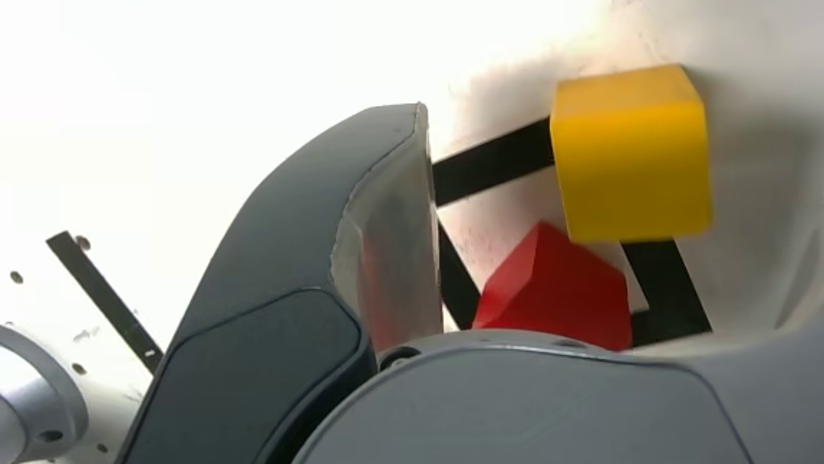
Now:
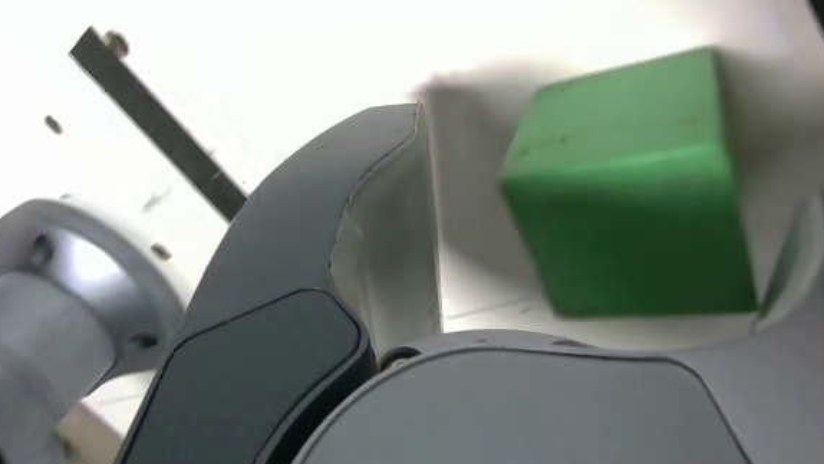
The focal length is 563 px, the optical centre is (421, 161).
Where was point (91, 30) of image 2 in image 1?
[65, 233]
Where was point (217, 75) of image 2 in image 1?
[147, 272]
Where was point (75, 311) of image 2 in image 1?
[1, 410]
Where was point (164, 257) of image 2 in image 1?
[81, 373]
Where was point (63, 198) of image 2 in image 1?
[6, 324]
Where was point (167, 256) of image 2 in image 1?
[83, 372]
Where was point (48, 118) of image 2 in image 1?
[13, 272]
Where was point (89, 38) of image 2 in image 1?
[63, 236]
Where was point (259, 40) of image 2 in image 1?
[177, 260]
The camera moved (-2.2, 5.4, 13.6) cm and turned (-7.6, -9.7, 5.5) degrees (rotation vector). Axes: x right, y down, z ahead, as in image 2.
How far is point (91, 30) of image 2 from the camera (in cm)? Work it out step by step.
Match in image 1: (65, 233)
Lens distortion: small
Corrected for the turn = (65, 233) rotated by (7.6, 9.7, -5.5) degrees = (194, 181)
Parallax in y = 181 - 30 = 151 px
Pixels from centre = 181 - 161 = 20 px
Depth = (focal length * move down - pixels from centre * move ahead) / parallax = (563 * 5.4 - 20 * 13.6) / 151 = (3040.2 - 272) / 151 = 2768.2 / 151 = 18.3 cm
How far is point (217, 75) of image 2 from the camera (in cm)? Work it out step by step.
Match in image 1: (147, 272)
Lens distortion: small
Corrected for the turn = (147, 272) rotated by (7.6, 9.7, -5.5) degrees = (268, 211)
Parallax in y = 211 - 75 = 136 px
Pixels from centre = 211 - 161 = 50 px
Depth = (focal length * move down - pixels from centre * move ahead) / parallax = (563 * 5.4 - 50 * 13.6) / 136 = (3040.2 - 680) / 136 = 2360.2 / 136 = 17.4 cm
